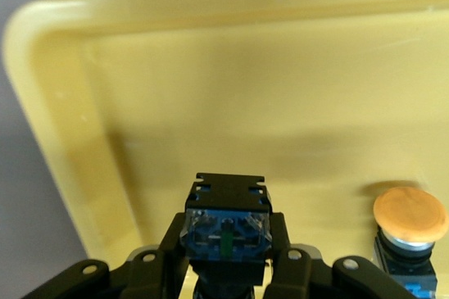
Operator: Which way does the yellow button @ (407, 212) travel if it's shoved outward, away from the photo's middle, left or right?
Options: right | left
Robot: right
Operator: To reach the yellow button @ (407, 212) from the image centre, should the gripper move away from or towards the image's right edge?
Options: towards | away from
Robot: towards
